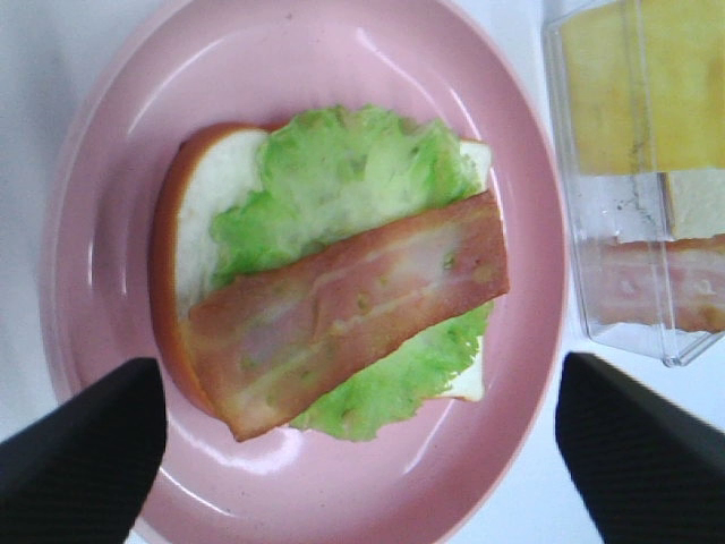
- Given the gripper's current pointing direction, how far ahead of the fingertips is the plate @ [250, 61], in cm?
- 9.6cm
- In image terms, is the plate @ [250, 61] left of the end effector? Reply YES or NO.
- YES
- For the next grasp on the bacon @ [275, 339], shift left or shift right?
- left
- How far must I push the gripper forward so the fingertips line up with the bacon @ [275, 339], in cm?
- 4.6cm
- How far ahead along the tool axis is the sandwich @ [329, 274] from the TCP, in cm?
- 6.4cm
